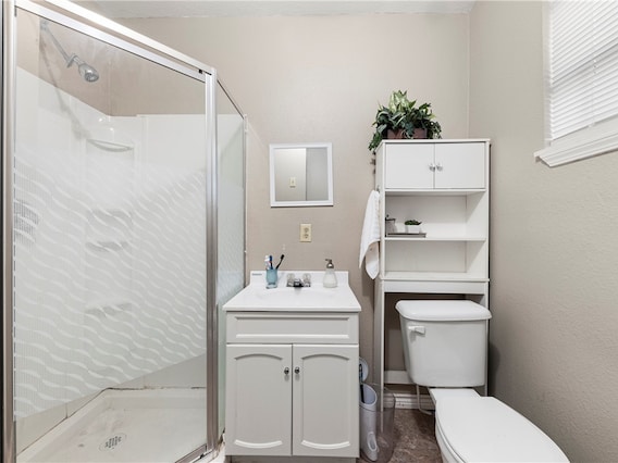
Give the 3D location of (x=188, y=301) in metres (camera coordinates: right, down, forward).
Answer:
(-0.61, 0.36, 1.31)

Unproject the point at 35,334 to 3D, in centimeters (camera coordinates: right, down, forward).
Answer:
(-101, 38, 97)

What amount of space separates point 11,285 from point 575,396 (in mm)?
2120

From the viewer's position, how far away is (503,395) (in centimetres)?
137

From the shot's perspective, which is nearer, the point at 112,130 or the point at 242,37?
the point at 112,130

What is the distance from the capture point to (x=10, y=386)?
0.92 m

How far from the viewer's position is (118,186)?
1.15m

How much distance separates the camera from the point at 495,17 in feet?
4.68

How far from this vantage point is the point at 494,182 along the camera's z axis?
146cm

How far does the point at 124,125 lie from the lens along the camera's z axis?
4.13 ft

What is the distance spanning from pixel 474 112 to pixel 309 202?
1250 millimetres

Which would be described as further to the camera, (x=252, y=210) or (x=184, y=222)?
(x=252, y=210)

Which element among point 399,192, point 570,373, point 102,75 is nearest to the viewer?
point 570,373

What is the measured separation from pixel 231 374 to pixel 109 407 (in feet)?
2.12

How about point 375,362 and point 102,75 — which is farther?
point 375,362

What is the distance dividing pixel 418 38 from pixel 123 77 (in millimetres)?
1815

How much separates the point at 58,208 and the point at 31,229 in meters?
0.11

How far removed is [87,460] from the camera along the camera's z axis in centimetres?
123

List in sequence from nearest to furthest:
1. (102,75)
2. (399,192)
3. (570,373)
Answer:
(570,373), (102,75), (399,192)

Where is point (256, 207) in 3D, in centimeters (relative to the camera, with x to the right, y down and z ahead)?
(-37, -17, 181)

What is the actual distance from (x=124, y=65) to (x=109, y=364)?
1.37m

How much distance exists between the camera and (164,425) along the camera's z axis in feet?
4.47

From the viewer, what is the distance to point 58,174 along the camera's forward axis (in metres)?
1.01
